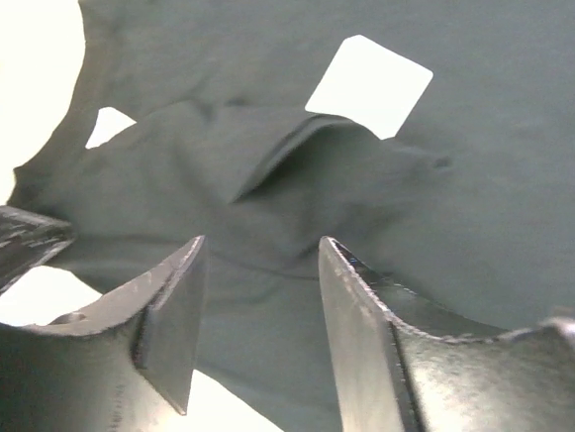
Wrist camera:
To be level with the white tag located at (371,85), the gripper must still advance 0.115 metres.
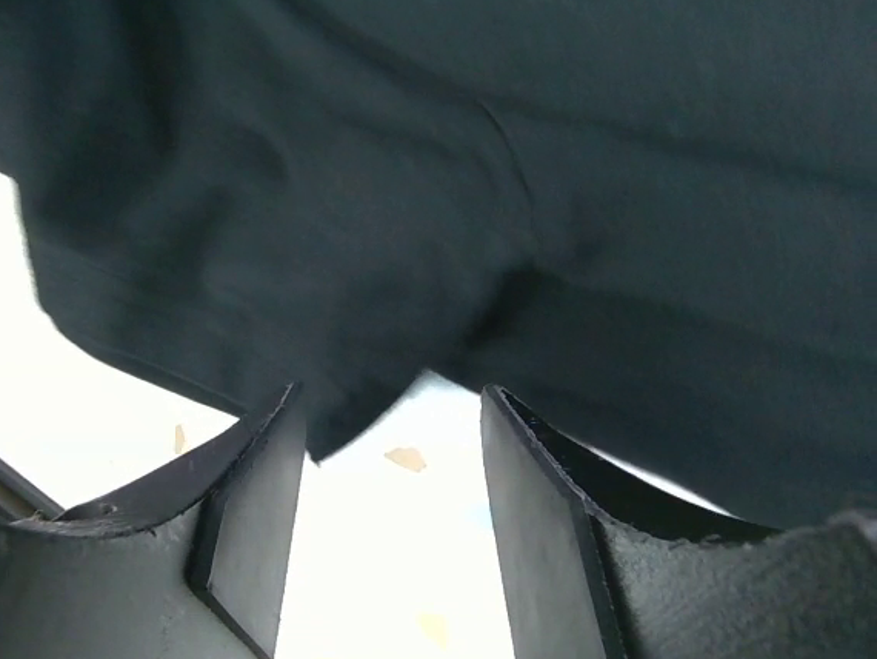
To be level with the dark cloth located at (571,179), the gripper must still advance 0.047 metres.
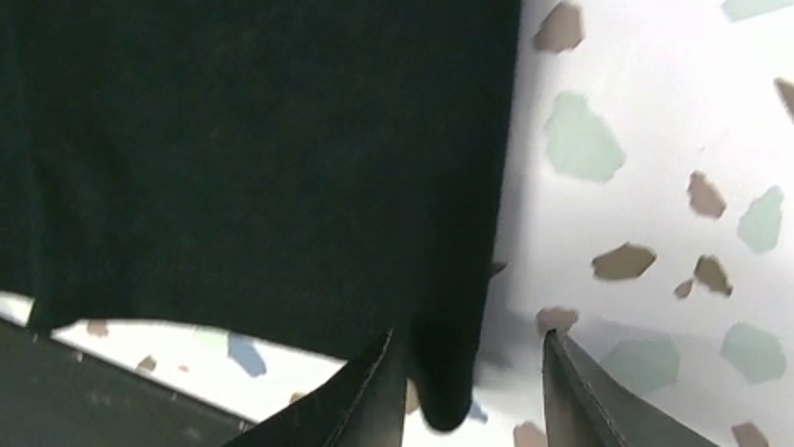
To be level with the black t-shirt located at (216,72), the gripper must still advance 0.050 metres.
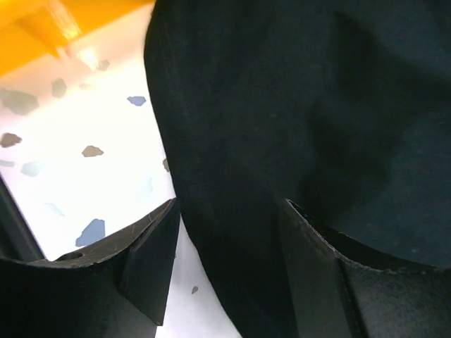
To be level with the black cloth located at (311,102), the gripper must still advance 0.054 metres.
